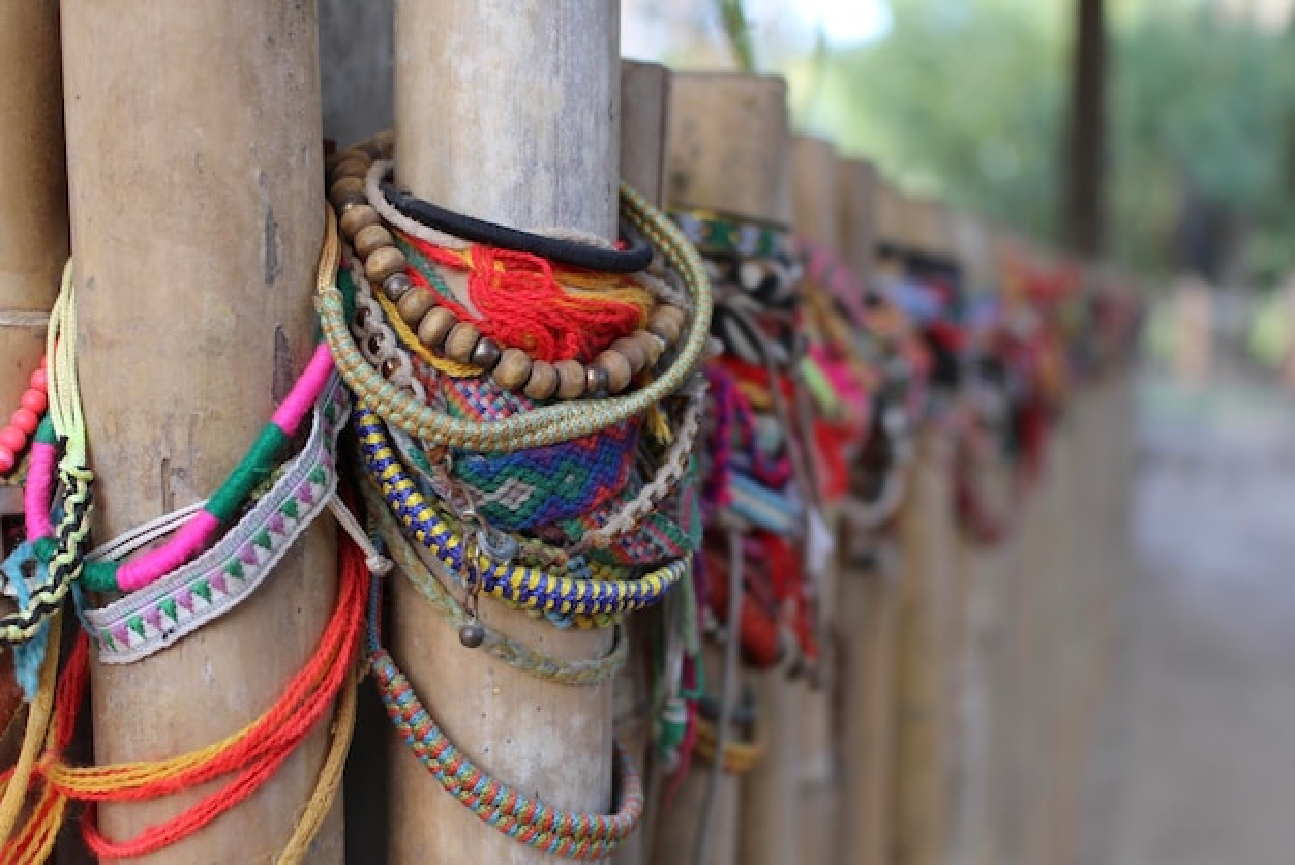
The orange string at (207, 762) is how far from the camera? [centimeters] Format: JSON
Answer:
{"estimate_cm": 48.1}
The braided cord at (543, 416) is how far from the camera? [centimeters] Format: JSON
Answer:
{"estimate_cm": 48.8}
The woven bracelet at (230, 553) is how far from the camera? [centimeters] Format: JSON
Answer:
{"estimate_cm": 47.1}
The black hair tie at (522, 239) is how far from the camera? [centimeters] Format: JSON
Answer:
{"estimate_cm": 49.4}
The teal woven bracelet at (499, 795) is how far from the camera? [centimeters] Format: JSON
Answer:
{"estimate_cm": 51.2}
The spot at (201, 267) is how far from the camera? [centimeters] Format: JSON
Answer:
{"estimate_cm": 47.6}
